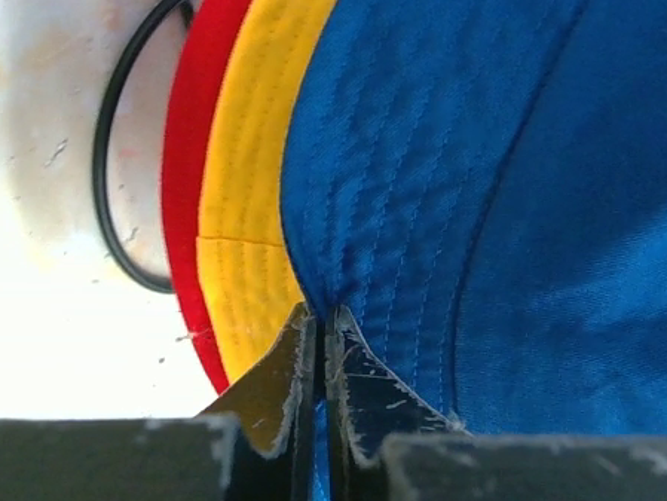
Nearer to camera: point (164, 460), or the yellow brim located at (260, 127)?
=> That would be point (164, 460).
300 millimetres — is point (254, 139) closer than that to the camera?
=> Yes.
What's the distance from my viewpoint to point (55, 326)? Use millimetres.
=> About 212 millimetres from the camera.
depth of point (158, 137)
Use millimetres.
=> Roughly 228 millimetres from the viewpoint.
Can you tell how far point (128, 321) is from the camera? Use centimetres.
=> It's about 25.0 centimetres away.
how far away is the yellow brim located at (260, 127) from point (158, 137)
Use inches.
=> About 4.2 inches apart.
